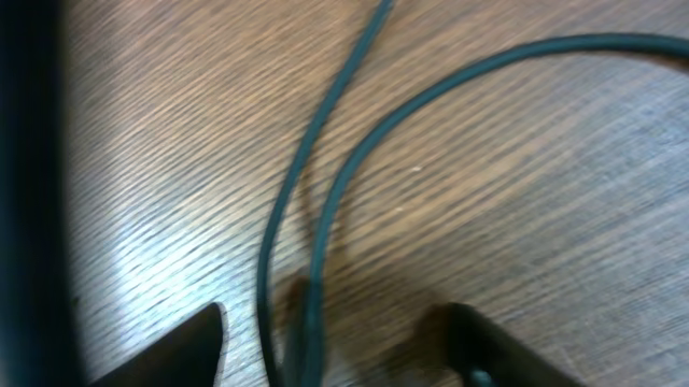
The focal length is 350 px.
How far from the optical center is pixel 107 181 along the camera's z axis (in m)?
0.12

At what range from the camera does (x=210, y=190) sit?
116mm

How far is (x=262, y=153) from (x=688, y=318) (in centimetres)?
12.4

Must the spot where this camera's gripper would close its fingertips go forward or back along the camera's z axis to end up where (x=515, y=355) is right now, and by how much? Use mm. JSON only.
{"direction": "back", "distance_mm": 30}

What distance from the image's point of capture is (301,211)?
0.11 m

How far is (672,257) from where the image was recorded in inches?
3.50

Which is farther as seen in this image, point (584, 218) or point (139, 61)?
point (139, 61)

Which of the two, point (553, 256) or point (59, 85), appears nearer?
point (553, 256)

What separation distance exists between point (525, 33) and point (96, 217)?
0.15 m

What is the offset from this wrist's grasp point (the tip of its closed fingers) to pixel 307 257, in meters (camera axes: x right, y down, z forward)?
(-0.010, -0.015, 0.013)

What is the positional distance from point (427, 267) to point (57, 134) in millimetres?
142

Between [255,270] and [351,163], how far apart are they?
0.04m

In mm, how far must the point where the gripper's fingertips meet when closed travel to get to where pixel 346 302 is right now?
10

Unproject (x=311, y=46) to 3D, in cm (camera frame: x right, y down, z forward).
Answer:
(-0.9, -4.7, 11.2)

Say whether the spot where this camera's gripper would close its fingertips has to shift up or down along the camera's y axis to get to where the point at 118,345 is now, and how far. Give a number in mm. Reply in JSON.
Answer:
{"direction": "down", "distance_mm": 18}

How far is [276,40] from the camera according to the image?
4.53 inches

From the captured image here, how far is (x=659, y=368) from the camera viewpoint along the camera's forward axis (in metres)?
0.09

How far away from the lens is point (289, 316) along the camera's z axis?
0.353ft

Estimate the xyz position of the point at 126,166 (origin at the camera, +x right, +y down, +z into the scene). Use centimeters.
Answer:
(-7.6, -1.0, 12.3)

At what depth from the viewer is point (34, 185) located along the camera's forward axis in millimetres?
130

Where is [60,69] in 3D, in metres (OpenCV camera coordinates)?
(-0.107, -0.047, 0.132)

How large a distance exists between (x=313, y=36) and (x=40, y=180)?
0.12 m

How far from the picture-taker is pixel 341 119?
0.11 metres

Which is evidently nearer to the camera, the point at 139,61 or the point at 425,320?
the point at 425,320

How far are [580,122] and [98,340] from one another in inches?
6.62
